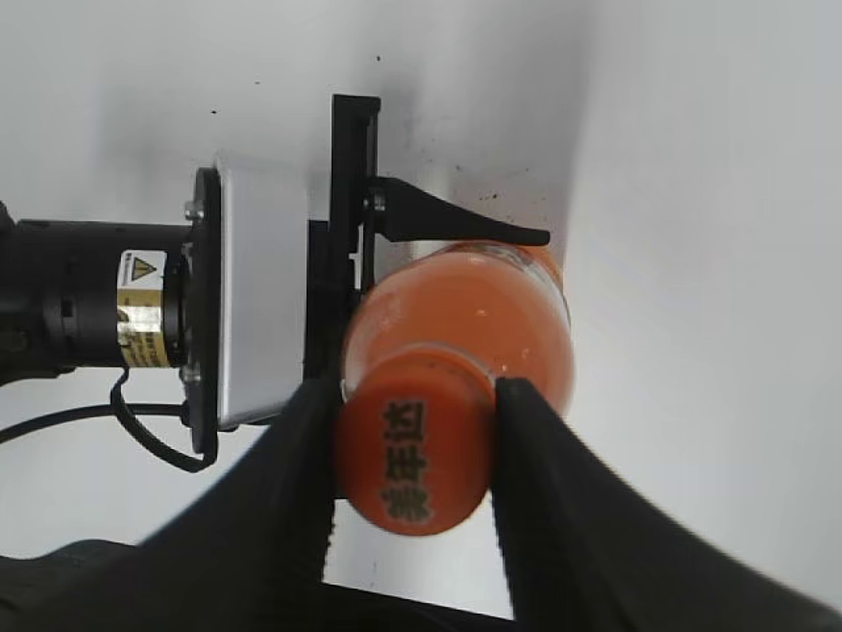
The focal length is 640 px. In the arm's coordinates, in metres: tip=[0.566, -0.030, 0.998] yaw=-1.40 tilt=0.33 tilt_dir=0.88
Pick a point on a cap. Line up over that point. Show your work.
Cap: pixel (411, 454)
Where the gripper would land: (417, 428)
Offset right in the image ≈ 0.002 m
Offset up in the image ≈ 0.002 m
Image right, in the arm's axes = (cos(yaw), sin(yaw)) = (cos(-1.40), sin(-1.40)) = (0.170, -0.985)
Image up, in the arm's axes = (-sin(yaw), cos(yaw)) = (0.985, 0.170)
Move = offset right × image right + offset up × image up = 0.002 × (0.170, -0.985) + 0.002 × (0.985, 0.170) = (0.002, -0.002) m
Goal = tip + move = (0.566, -0.030) + (0.002, -0.002) = (0.568, -0.032) m
Distance to move = √(0.002² + (-0.002)²) = 0.003 m
Lined up to begin with (within 0.02 m)? 0.003 < 0.02, so yes
